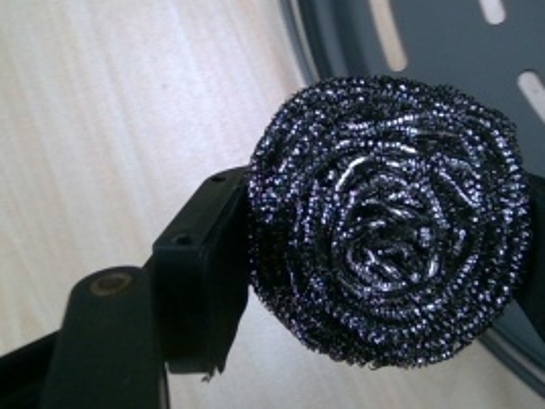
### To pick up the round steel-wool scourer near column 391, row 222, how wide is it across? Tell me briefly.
Close to 0.044 meters.

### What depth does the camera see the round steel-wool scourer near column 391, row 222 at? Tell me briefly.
It's roughly 0.065 meters from the lens.

